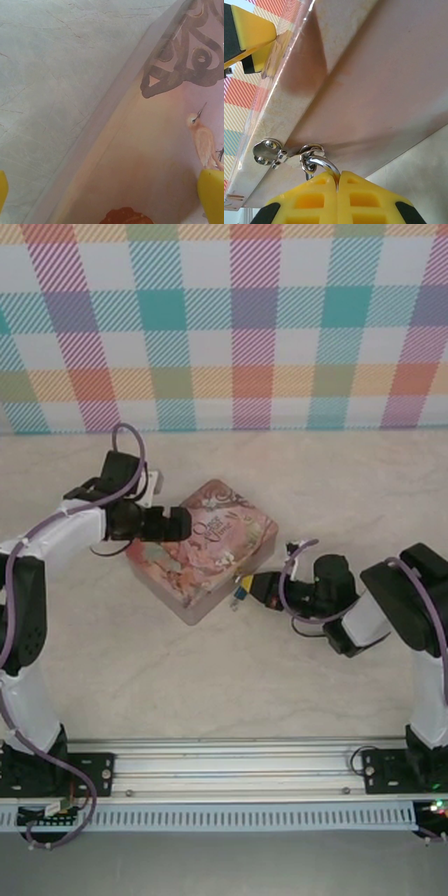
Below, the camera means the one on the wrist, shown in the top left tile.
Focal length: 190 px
How much distance separates the camera from the lid at column 180, row 151, in mm?
92 mm

Does the lid at column 180, row 151 lie left or right of the jaws?
Right

In its own camera frame, must the tool tip rise or drop to point straight at the lid at column 180, row 151?
Up

